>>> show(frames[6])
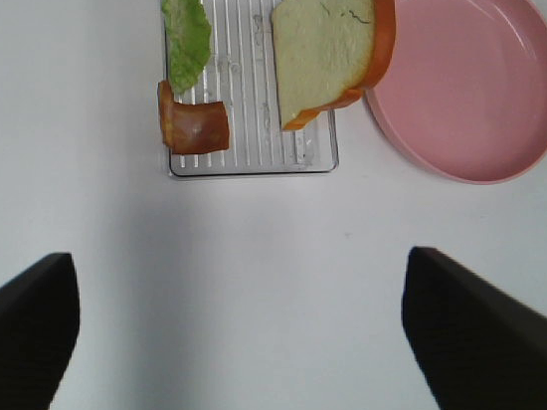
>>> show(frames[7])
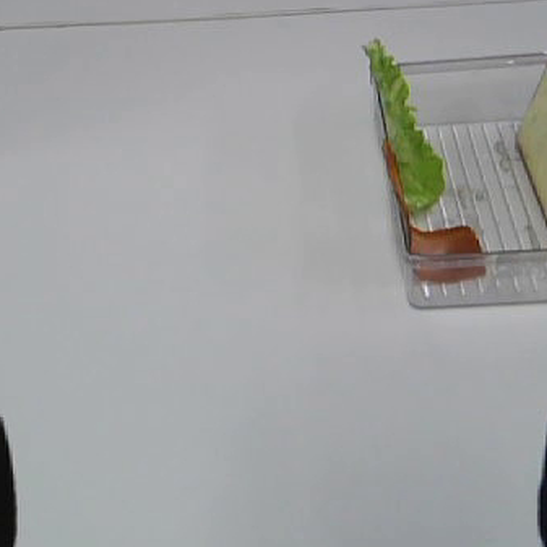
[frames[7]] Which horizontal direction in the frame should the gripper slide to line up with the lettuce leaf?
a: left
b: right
b: right
